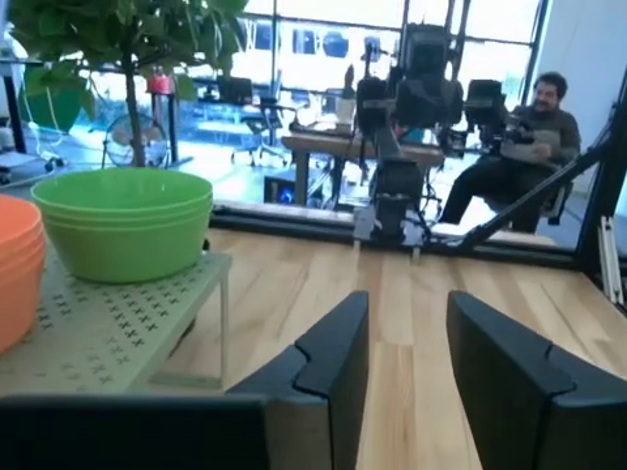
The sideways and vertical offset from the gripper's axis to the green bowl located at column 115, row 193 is 23 centimetres left and 3 centimetres down.
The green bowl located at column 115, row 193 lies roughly 34 centimetres from the fingertips.
